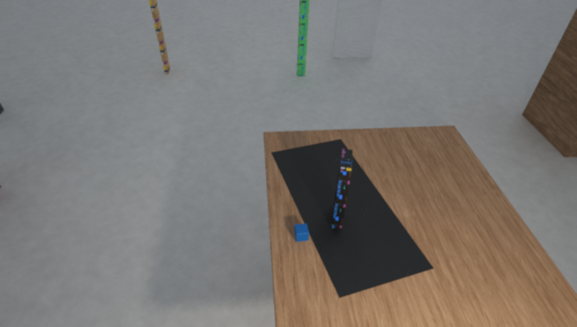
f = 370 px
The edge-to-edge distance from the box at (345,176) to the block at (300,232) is 8.4 cm.
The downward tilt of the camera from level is 41 degrees.
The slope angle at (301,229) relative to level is 2 degrees.
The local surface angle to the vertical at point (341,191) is 0 degrees.
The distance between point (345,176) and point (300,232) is 23.6 cm.
